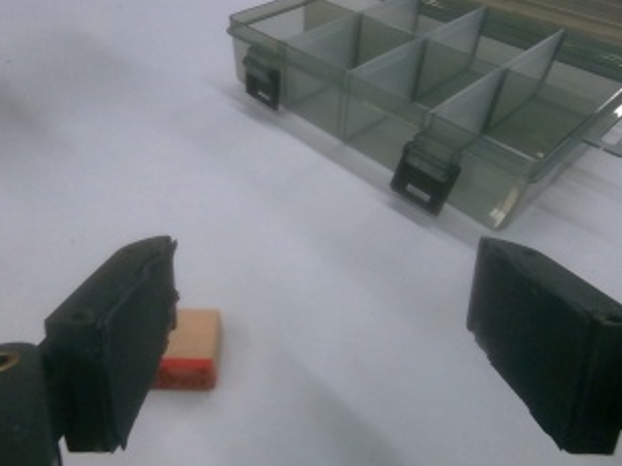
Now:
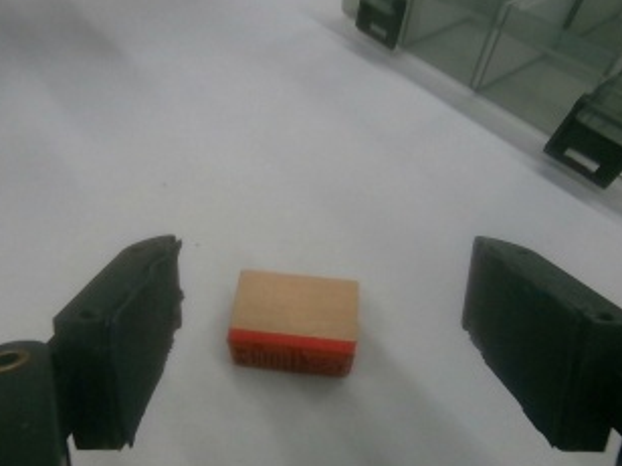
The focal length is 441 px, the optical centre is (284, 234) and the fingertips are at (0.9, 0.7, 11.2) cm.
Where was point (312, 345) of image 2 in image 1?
[175, 365]
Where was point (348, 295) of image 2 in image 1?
[209, 321]
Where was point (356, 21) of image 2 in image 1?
[246, 88]
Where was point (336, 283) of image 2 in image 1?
[200, 312]
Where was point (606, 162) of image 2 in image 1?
[434, 193]
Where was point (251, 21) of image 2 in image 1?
[158, 91]
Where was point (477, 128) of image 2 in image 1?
[344, 172]
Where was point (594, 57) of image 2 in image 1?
[414, 112]
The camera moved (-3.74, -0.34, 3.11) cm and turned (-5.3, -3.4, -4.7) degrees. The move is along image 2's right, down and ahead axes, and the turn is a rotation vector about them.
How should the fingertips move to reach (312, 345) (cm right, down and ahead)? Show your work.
Match in image 1: (175, 365)
Lens distortion: small
Without the rotation = (175, 365) rotated by (5.3, 3.4, 4.7) degrees = (196, 312)
Shift in x = 196 − 312 = -116 px
Pixels from centre = 196 − 284 = -88 px
Depth = (focal length × move right − pixels from centre × move ahead) / shift = (441 × (-3.74) − (-88) × 3.11) / (-116) = (-1649.34 − (-273.68)) / (-116) = -1375.66 / (-116) = 11.9 cm
Right of the camera = (x − centre x) × depth / focal length = (312 − 284) × 11.9 / 441 = 0.8 cm
Down from the camera = (y − centre y) × depth / focal length = (345 − 234) × 11.9 / 441 = 3.0 cm
Offset = (right, down, depth) − fingertips = (0.8, 3.0, 11.9) − (0.9, 0.7, 11.2) = (-0.1, 2.3, 0.7) cm
Between the fingers? no
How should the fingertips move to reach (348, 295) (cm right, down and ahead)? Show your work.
Match in image 1: (209, 321)
Lens distortion: small
Without the rotation = (209, 321) rotated by (5.3, 3.4, 4.7) degrees = (231, 274)
Shift in x = 231 − 348 = -117 px
Pixels from centre = 231 − 284 = -53 px
Depth = (focal length × move right − pixels from centre × move ahead) / shift = (441 × (-3.74) − (-53) × 3.11) / (-117) = (-1649.34 − (-164.83)) / (-117) = -1484.51 / (-117) = 12.7 cm
Right of the camera = (x − centre x) × depth / focal length = (348 − 284) × 12.7 / 441 = 1.8 cm
Down from the camera = (y − centre y) × depth / focal length = (295 − 234) × 12.7 / 441 = 1.8 cm
Offset = (right, down, depth) − fingertips = (1.8, 1.8, 12.7) − (0.9, 0.7, 11.2) = (0.9, 1.1, 1.5) cm
Between the fingers? maybe
